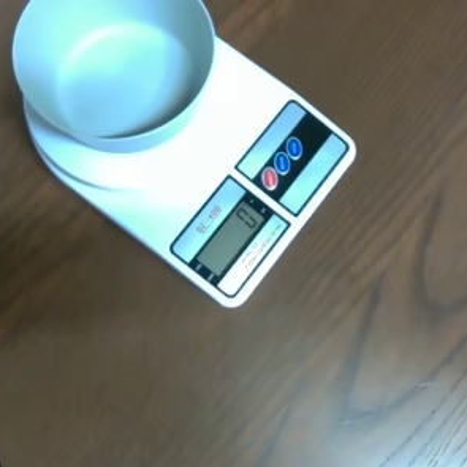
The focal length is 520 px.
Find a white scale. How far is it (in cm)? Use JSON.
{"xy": [214, 197], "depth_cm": 35.4}
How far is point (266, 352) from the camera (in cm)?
36.0
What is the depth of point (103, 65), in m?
0.344
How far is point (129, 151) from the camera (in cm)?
32.7
